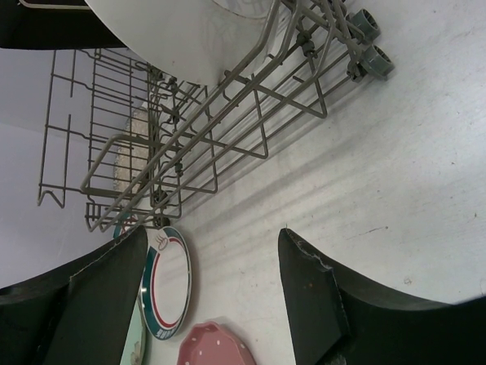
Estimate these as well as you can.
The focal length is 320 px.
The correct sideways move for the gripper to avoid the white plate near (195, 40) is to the right.
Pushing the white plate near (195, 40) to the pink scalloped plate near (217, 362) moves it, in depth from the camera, farther
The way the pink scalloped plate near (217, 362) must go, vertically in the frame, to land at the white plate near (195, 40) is up.
